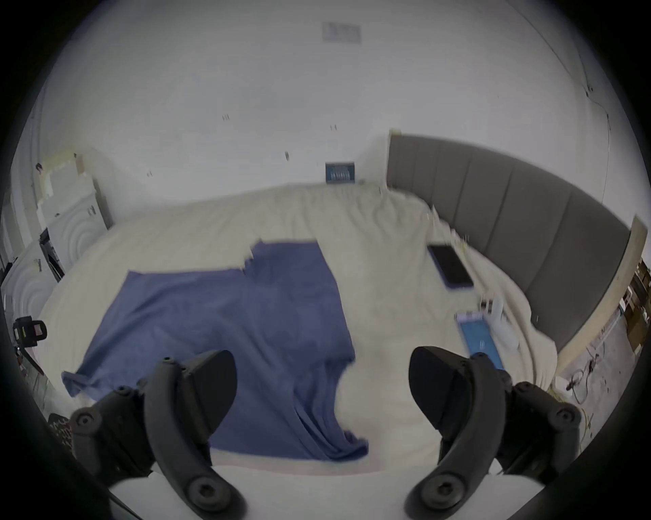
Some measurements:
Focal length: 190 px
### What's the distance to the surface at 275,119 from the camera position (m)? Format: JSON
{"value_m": 0.858}

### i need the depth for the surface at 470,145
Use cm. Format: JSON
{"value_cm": 40.1}

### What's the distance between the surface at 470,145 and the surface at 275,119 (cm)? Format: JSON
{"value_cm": 95.1}

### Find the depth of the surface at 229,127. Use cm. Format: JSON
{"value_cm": 83.0}

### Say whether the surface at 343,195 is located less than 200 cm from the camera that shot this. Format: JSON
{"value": true}

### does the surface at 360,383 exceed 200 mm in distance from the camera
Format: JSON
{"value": true}

